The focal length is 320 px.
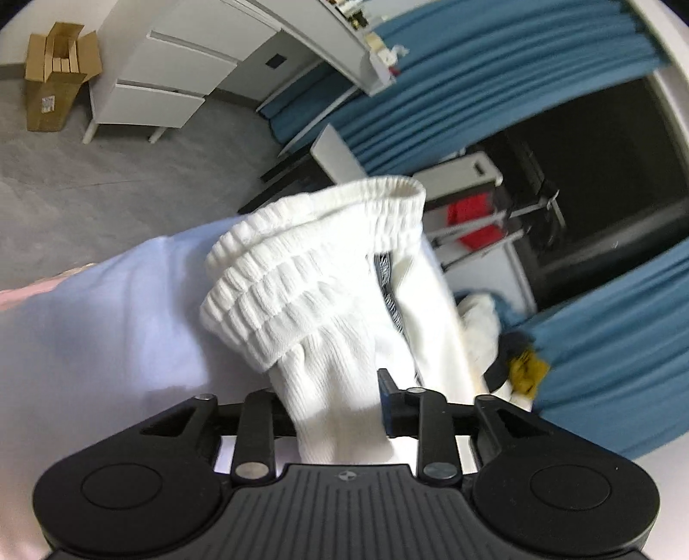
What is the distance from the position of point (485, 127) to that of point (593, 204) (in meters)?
0.817

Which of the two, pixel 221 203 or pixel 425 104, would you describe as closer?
pixel 221 203

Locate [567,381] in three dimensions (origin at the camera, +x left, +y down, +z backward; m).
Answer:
(-1.325, 0.511, -1.580)

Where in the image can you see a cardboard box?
(56, 73)

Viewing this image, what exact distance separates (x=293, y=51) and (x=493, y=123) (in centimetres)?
114.3

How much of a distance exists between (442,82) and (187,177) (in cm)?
140.5

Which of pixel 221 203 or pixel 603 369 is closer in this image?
pixel 221 203

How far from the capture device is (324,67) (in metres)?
1.532

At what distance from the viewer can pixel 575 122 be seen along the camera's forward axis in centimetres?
132.5

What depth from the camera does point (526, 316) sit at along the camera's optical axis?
159.9 cm

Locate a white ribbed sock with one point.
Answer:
(310, 276)

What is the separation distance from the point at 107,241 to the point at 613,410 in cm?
270.5

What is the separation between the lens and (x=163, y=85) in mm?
694

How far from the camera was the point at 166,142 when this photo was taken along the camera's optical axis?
1033mm

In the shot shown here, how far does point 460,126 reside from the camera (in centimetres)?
144.0

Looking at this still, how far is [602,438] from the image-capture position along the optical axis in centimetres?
153.5

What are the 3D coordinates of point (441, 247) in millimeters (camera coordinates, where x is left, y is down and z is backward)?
(-484, -269, -1645)

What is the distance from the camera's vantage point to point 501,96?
1.308 m

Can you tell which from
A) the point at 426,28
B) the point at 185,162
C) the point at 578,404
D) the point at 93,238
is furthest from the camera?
the point at 578,404
